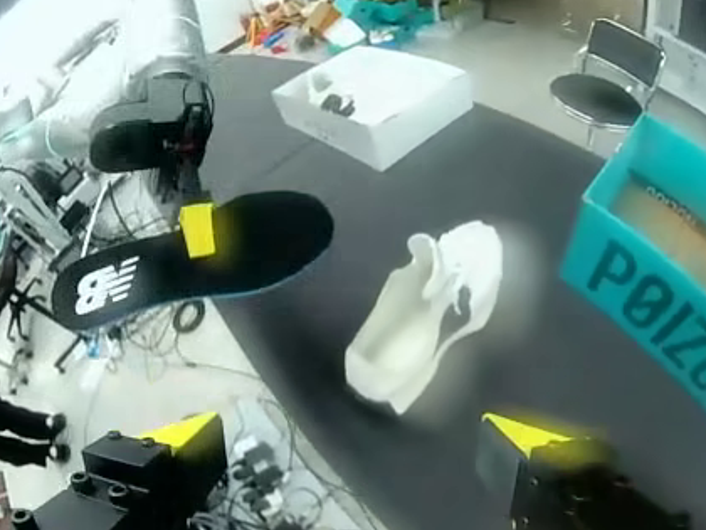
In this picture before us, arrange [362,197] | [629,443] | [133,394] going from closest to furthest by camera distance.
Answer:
[629,443] → [362,197] → [133,394]

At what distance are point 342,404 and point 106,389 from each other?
1.776 metres

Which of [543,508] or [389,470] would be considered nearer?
[543,508]

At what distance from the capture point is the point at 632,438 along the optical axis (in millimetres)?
297

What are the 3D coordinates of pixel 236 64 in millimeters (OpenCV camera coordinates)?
(-527, -919, 1373)

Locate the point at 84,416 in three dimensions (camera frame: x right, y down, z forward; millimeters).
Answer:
(-1530, 818, 1451)

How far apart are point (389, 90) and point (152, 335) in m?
1.608

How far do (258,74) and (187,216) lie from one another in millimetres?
1179

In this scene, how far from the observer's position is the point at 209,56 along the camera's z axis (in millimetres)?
1678

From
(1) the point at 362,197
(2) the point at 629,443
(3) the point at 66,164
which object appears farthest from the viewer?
(3) the point at 66,164

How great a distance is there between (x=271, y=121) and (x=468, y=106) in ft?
1.692

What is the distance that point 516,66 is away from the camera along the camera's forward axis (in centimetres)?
216.3

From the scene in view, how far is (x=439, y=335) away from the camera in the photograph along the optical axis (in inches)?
16.13

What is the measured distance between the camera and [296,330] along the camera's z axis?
515 millimetres

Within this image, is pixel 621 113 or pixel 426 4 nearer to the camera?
pixel 621 113

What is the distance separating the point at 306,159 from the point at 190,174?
0.501 meters

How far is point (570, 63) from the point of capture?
209.1cm

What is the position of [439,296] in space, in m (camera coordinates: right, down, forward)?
(0.092, 0.033, 0.372)

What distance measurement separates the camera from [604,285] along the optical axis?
0.372m

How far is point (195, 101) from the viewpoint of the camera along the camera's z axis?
255 millimetres

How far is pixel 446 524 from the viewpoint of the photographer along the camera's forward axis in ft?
1.035

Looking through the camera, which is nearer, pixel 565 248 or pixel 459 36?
pixel 565 248

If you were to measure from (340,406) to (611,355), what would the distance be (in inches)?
14.55
